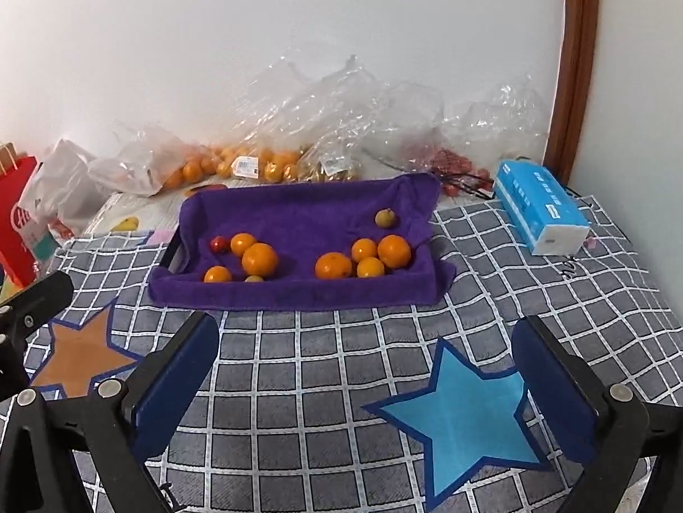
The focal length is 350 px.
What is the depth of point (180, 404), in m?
0.075
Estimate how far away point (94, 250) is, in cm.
42.6
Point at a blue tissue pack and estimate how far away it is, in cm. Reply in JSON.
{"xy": [550, 223], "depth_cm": 39.1}
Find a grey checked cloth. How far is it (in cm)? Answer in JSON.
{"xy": [276, 462], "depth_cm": 22.7}
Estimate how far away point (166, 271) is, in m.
0.370
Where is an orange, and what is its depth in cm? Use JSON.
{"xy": [261, 261], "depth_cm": 38.6}
